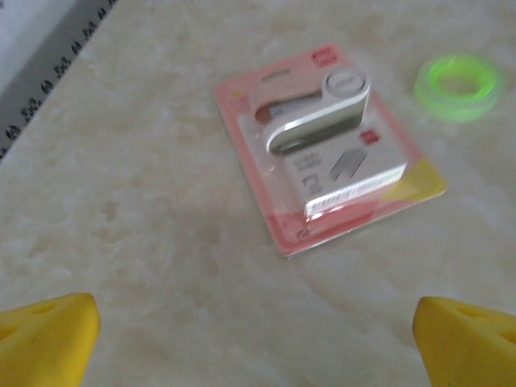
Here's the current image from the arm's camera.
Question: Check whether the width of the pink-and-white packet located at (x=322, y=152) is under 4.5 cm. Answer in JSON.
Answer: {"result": false}

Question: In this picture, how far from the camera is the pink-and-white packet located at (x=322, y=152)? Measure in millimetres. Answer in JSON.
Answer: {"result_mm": 172}

